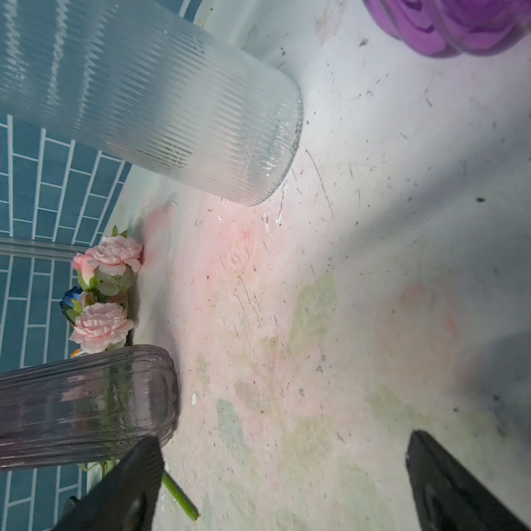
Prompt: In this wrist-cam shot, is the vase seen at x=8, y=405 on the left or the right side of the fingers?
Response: I'd say left.

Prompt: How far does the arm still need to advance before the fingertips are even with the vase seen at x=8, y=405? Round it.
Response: 0.11 m along the approach axis.

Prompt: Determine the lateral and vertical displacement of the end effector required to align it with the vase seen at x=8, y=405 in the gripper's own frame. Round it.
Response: Shift 0.22 m left and 0.11 m down.

